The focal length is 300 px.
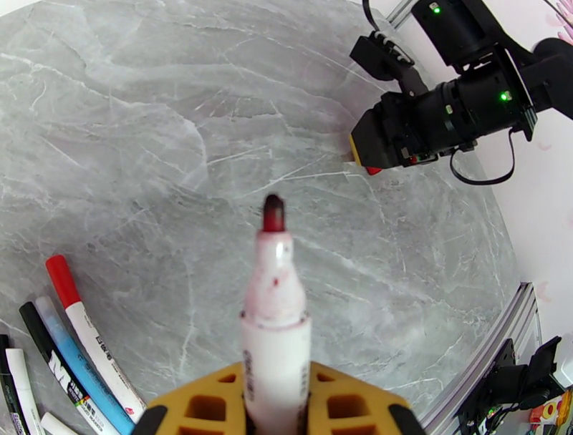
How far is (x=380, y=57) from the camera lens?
25.0cm

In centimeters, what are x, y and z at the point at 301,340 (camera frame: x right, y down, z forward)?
(0.4, 2.3, 5.9)

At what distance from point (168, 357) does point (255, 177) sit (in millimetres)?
171

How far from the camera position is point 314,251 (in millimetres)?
271

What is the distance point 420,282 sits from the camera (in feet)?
1.04

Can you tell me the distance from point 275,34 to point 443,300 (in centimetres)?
41.9

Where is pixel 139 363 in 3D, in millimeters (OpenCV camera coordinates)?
(-103, 100, 183)

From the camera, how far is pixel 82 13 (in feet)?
0.79

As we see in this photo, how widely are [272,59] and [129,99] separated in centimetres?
18.4

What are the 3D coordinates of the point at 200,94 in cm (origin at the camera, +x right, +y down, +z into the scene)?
(-8.1, -13.3, 27.5)

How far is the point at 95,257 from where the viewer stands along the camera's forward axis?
0.632 ft

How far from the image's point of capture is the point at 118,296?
192 mm

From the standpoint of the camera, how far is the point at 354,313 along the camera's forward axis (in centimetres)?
26.8

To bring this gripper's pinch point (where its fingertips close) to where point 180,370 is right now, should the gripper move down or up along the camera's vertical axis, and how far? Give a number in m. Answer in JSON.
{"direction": "down", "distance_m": 0.058}

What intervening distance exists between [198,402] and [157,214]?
18.1 cm

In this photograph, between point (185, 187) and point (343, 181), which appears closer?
point (185, 187)

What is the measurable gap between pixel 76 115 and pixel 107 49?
10.0 centimetres

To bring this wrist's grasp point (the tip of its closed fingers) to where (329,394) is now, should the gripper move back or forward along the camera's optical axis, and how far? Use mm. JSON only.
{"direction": "back", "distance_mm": 21}

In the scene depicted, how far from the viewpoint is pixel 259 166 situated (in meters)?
0.28

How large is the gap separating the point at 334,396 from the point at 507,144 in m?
0.65

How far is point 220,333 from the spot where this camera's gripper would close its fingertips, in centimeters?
13.8

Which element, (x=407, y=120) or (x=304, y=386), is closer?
(x=304, y=386)

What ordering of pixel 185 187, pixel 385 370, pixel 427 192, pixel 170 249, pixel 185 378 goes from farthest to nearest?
pixel 427 192 → pixel 385 370 → pixel 185 187 → pixel 170 249 → pixel 185 378

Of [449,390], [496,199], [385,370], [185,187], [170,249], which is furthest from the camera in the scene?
[496,199]

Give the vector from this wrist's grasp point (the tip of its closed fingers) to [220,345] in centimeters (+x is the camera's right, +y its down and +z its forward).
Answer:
(-4.8, 4.3, 12.2)

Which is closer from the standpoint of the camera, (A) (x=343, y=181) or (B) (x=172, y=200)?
(B) (x=172, y=200)

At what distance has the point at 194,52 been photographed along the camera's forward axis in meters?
0.29
